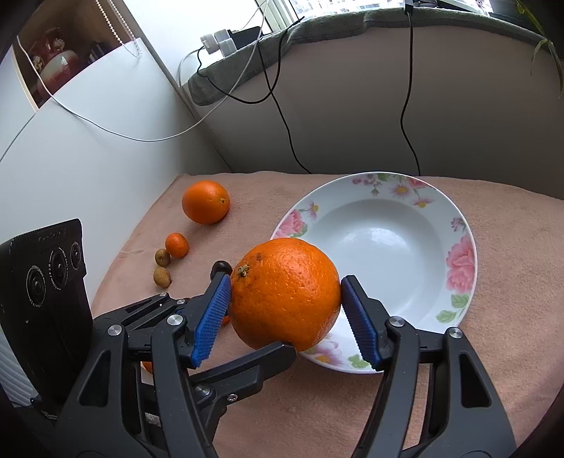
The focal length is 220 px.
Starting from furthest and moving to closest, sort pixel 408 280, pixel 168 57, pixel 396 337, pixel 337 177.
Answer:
pixel 168 57
pixel 337 177
pixel 408 280
pixel 396 337

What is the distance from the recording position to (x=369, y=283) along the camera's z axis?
168 mm

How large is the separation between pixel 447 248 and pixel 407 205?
57 millimetres

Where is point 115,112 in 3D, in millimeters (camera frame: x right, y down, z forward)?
(-367, -239, 320)

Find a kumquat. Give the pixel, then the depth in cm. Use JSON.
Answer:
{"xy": [177, 245], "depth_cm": 28.3}

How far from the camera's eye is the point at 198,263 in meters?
0.271

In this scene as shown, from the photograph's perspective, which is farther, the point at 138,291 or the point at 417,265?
the point at 138,291

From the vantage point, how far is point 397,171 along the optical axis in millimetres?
370

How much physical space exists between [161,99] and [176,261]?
40.3 centimetres

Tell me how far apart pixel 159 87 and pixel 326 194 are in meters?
0.496

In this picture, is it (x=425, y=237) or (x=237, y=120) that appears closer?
(x=425, y=237)

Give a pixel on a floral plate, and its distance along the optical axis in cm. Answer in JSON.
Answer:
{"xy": [462, 254], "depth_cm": 12.0}

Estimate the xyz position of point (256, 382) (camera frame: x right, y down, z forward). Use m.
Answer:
(-0.011, 0.068, 0.073)

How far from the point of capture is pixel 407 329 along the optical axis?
2.56 inches

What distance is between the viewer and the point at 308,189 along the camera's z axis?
27.2 centimetres

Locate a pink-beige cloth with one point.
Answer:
[494,282]

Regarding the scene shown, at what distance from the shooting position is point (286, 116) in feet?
1.268

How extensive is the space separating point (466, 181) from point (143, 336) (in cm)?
30.1

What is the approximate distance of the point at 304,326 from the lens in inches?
3.77

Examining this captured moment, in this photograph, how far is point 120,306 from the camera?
11.17 inches
